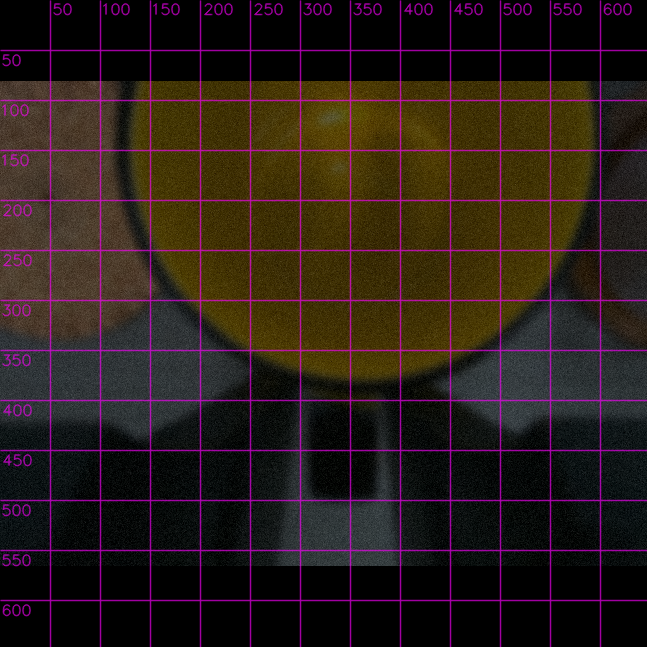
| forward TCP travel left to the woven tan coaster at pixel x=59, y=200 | 0.053 meters. |
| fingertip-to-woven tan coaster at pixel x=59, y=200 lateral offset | 0.109 meters to the left. |
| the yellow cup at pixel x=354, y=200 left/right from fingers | 0.006 meters to the right. |
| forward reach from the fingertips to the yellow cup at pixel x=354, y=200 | 0.041 meters. |
